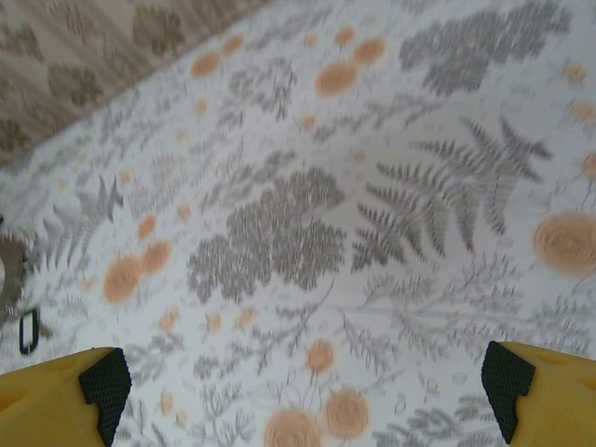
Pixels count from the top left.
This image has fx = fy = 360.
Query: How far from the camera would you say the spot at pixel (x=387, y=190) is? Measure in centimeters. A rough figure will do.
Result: 28 cm
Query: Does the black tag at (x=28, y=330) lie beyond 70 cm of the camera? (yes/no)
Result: No
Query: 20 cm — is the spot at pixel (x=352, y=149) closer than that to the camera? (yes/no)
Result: No
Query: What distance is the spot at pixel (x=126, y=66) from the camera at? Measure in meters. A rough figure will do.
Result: 0.50 m
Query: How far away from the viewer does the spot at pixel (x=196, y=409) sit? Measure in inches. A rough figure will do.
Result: 11 in
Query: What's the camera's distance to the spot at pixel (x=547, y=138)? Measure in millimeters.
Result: 252 mm
